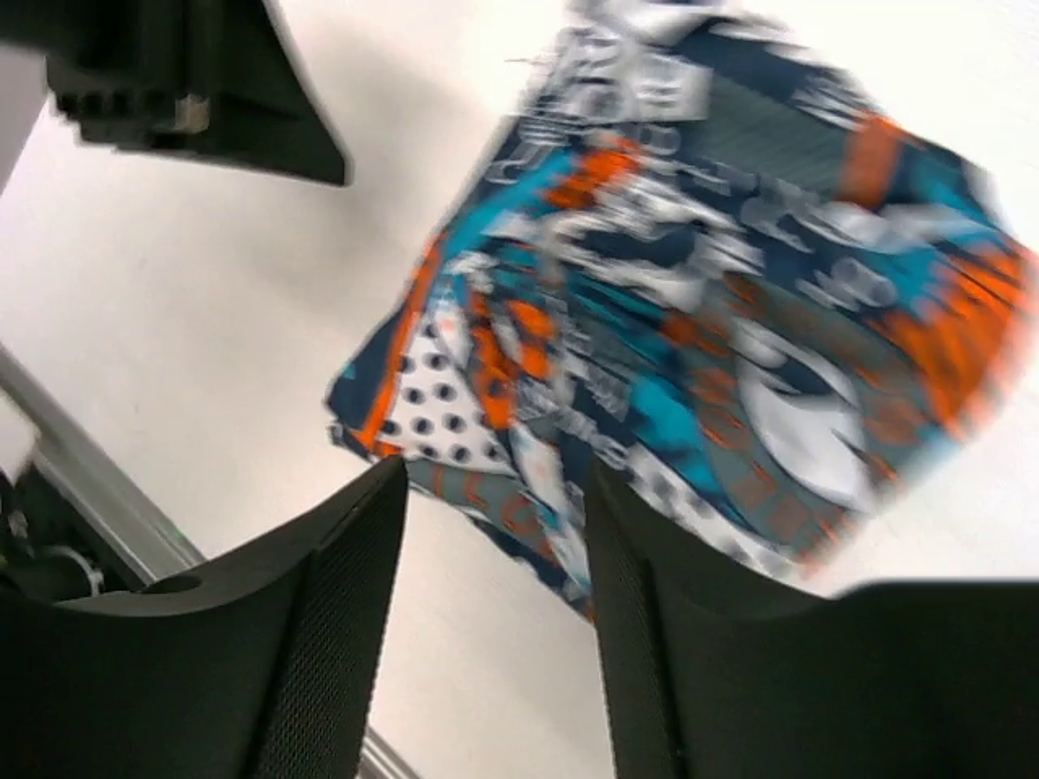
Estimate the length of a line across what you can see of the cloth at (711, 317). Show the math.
Actual span ≈ 30.0 cm
Edges: (537, 570), (865, 96)
Apparent span = √((865 − 537)² + (570 − 96)²) = 576 px
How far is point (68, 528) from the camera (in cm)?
47.3
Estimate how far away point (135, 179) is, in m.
0.461
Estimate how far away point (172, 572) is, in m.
0.456
